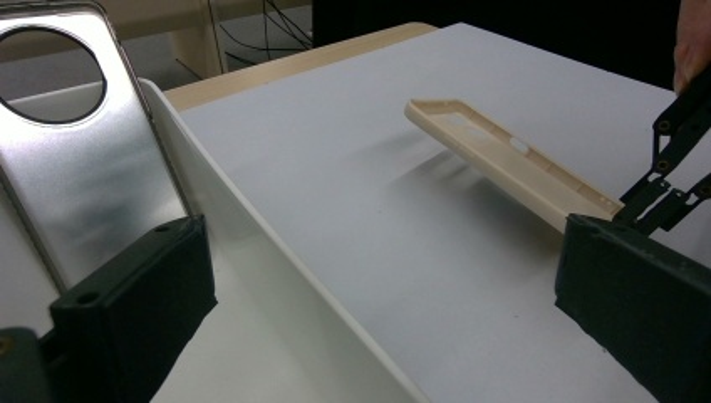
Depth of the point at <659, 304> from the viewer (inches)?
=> Roughly 2.6 in
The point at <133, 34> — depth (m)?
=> Roughly 1.385 m
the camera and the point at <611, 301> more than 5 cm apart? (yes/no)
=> Yes
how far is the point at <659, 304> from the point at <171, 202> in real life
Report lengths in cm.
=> Roughly 23.9 cm
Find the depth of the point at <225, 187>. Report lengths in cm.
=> Roughly 16.0 cm
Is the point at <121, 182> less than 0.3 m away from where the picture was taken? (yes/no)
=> Yes
